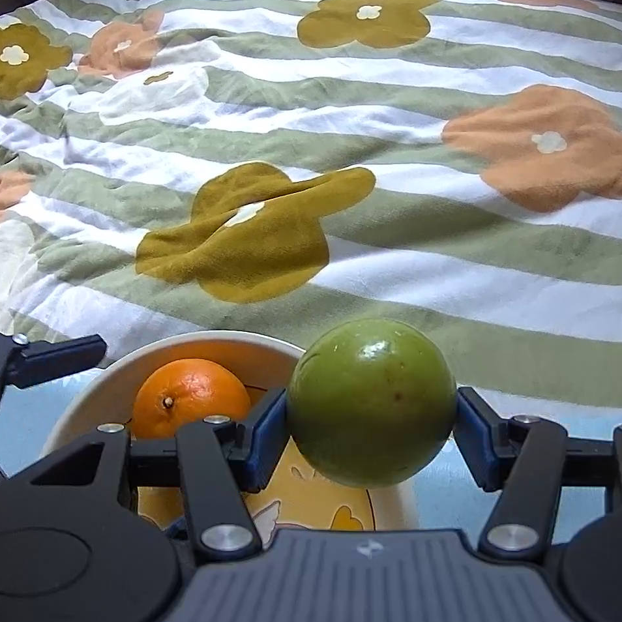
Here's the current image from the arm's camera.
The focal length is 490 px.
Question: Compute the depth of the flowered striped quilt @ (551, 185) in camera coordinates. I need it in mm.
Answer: 556 mm.

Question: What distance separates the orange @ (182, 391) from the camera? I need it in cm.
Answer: 20.5 cm.

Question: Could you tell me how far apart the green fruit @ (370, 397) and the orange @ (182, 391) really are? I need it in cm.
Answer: 12.6 cm.

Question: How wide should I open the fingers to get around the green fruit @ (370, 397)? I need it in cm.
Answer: 4.3 cm.

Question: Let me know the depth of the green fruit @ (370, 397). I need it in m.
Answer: 0.114 m.

